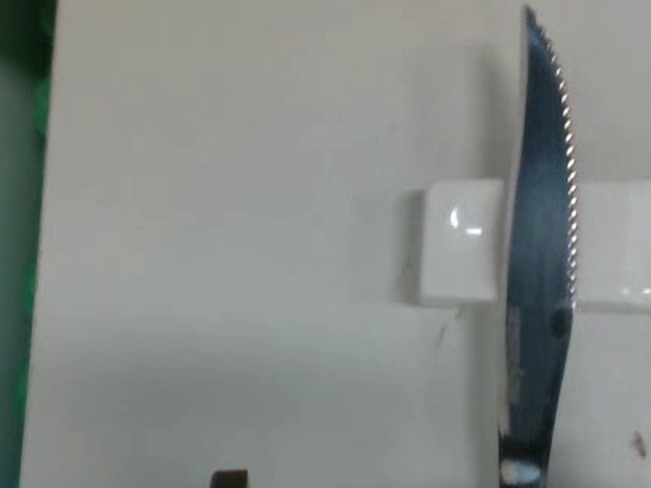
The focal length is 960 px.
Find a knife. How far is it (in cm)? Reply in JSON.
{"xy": [539, 266], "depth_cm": 23.9}
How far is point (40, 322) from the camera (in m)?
0.299
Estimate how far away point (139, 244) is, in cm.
29.1
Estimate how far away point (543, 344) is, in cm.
24.1
